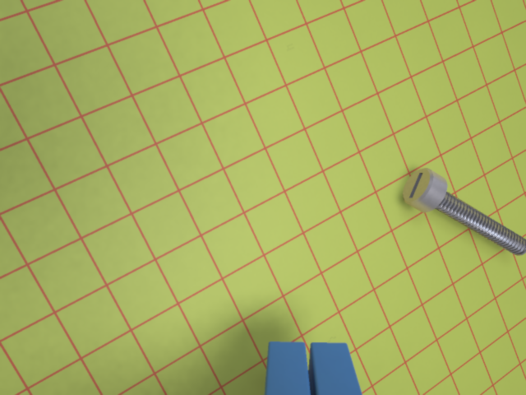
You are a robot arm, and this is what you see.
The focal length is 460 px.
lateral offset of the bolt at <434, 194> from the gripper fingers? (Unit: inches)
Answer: 1.4 inches to the right
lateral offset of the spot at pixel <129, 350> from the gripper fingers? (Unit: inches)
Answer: 1.6 inches to the left
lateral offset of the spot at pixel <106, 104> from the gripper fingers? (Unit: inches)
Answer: 1.8 inches to the left
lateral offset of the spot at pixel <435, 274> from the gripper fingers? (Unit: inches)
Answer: 1.6 inches to the right
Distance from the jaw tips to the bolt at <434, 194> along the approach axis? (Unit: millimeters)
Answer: around 36 millimeters
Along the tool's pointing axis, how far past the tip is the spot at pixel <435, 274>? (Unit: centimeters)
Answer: around 4.0 centimeters
